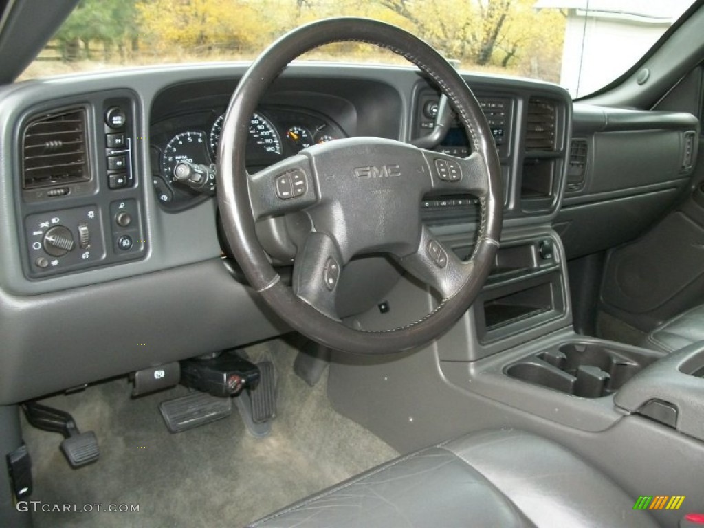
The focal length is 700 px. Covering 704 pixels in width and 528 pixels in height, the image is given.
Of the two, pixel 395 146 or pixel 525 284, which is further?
pixel 525 284

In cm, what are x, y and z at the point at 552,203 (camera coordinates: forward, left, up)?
(227, -65, 20)

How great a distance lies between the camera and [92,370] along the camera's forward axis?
168cm

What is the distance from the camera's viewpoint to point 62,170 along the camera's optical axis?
1416mm

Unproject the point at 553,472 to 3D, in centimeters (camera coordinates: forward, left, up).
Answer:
(140, -40, -42)

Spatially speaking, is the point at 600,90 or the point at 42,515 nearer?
the point at 42,515

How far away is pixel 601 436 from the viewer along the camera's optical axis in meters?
1.58

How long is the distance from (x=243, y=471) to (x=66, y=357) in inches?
37.0

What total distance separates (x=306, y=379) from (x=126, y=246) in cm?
114

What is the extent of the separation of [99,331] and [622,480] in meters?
1.21

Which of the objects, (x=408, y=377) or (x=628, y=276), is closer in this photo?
(x=408, y=377)

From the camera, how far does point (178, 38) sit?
161 cm

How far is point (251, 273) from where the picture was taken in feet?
3.91

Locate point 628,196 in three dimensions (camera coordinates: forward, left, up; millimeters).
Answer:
(2824, -1116, 273)

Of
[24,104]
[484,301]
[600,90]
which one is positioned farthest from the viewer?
[600,90]

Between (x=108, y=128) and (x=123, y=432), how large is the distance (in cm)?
123

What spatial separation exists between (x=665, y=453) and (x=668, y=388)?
0.13 m

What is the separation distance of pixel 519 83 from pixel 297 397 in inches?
51.5

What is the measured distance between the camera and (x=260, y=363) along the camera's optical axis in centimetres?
253

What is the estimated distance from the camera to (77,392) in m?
2.22

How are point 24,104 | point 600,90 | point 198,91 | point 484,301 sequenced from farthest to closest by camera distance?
point 600,90 > point 484,301 > point 198,91 > point 24,104

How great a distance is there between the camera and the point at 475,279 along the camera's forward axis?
1.46 m

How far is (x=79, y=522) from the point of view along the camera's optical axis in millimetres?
2086
